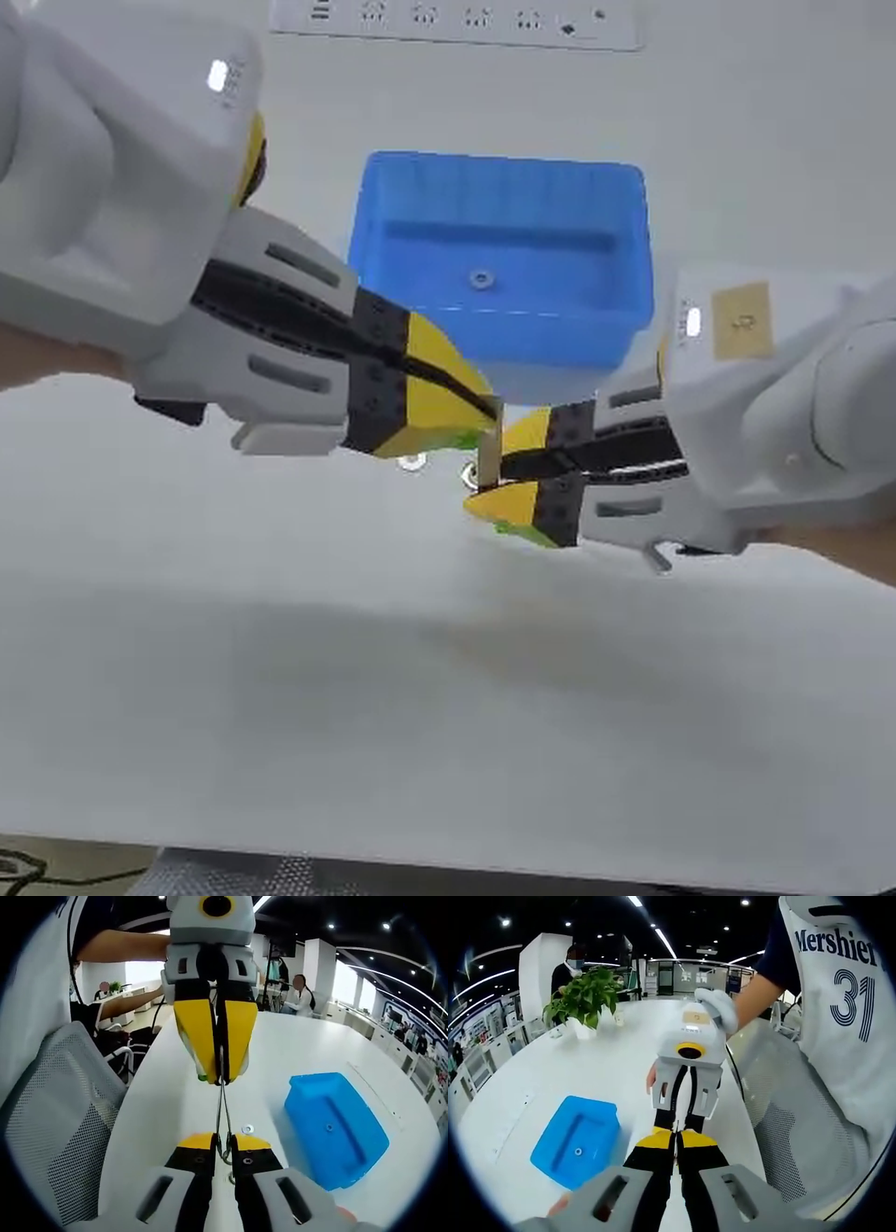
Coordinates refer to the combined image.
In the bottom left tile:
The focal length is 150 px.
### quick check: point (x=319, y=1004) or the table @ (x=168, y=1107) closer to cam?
The table @ (x=168, y=1107)

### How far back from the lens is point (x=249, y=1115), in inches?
7.9in

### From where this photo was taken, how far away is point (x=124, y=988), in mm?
2902mm

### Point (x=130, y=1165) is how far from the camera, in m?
0.121m

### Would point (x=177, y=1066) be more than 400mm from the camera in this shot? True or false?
False

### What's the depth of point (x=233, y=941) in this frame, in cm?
10.2cm

